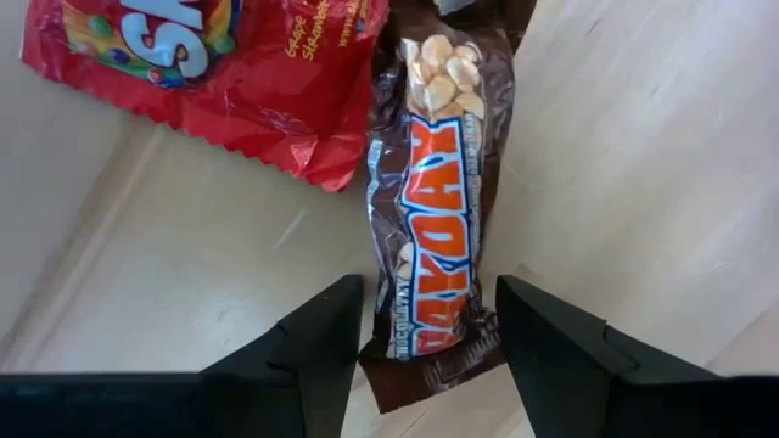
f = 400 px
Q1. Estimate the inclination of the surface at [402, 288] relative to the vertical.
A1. 61 degrees

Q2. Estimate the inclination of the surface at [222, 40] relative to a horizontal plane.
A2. 19 degrees

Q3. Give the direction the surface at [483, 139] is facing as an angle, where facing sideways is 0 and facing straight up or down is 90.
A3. 65 degrees

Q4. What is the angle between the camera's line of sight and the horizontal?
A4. 69 degrees

